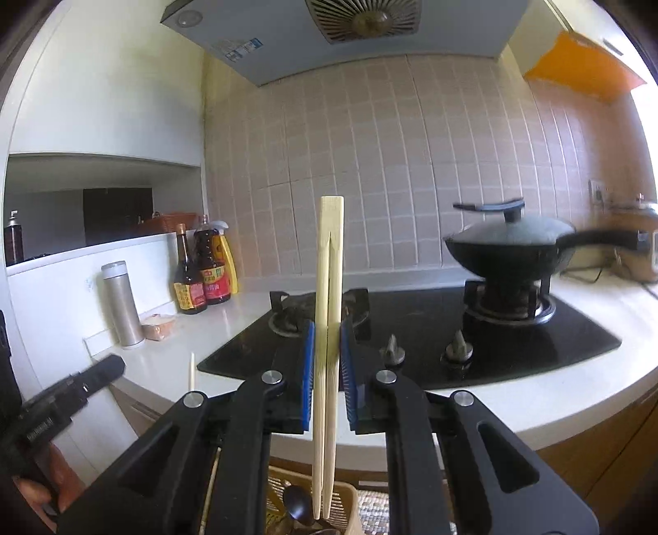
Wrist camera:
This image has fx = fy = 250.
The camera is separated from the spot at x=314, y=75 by 26.8 inches.
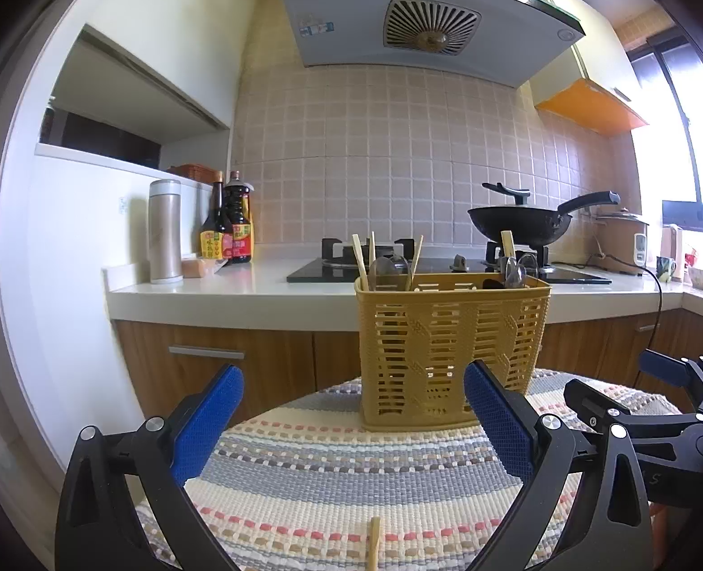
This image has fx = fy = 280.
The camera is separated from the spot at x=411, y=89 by 32.6 inches.
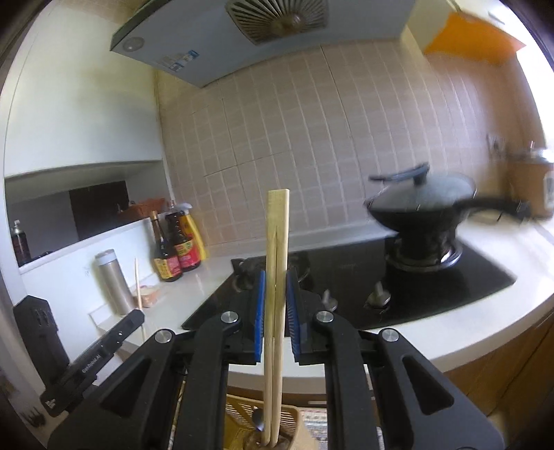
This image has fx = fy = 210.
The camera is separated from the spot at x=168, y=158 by 34.7 inches.
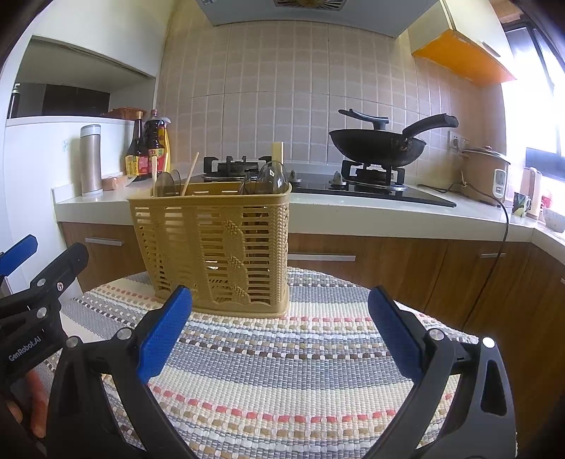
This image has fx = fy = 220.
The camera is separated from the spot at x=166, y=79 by 29.4 inches.
